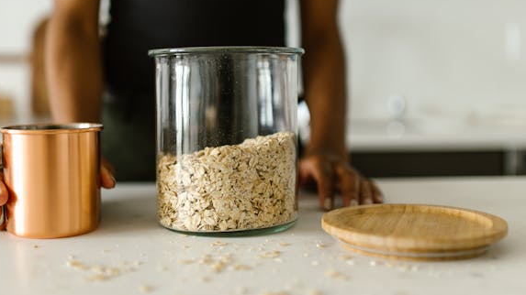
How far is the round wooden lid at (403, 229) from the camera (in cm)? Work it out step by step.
Edges: (322, 229), (508, 229)
Real size ≈ 17.2 cm
Size in the image = 508 - 322 = 186 px
Focal length ≈ 640 px
Depth = focal length · real size / size in the image = 640 · 17.2 / 186 = 59.2 cm
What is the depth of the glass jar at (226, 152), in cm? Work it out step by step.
Edges: (226, 46), (226, 235)
Real size ≈ 19.2 cm
Size in the image = 235 - 46 = 189 px
Depth = focal length · real size / size in the image = 640 · 19.2 / 189 = 65.0 cm
